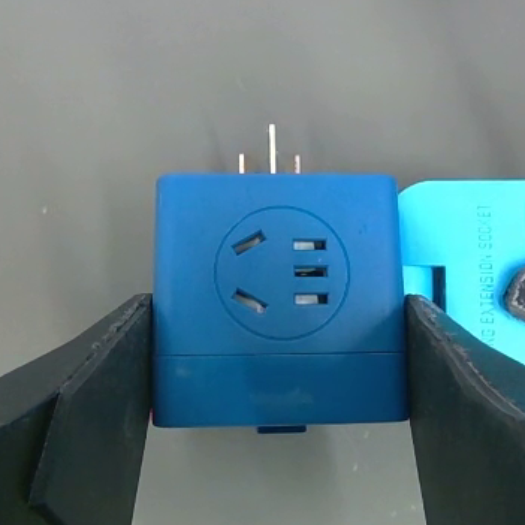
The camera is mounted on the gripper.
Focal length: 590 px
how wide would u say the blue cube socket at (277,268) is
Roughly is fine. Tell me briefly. The width across the blue cube socket at (277,268) works out to 0.06 metres.
